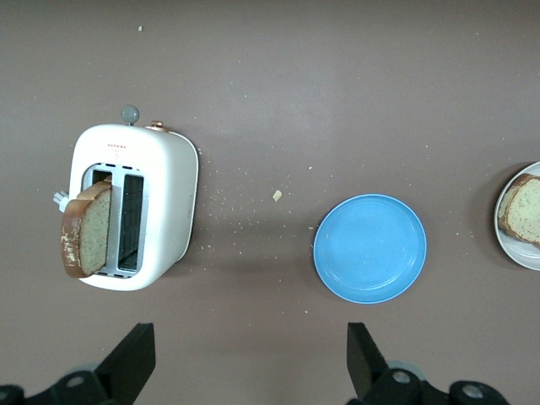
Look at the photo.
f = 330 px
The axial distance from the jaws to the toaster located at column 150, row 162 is 0.259 metres.
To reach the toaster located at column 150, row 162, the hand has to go left.
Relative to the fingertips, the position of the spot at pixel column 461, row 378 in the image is lower.
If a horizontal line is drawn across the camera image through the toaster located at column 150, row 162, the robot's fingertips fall below it.
